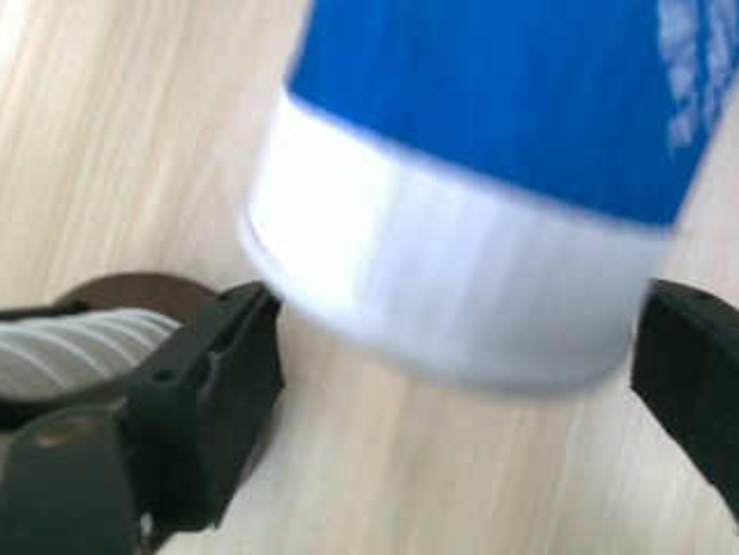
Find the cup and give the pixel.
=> (474, 174)
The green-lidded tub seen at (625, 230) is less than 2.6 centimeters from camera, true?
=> I don't see the green-lidded tub anywhere in the frame.
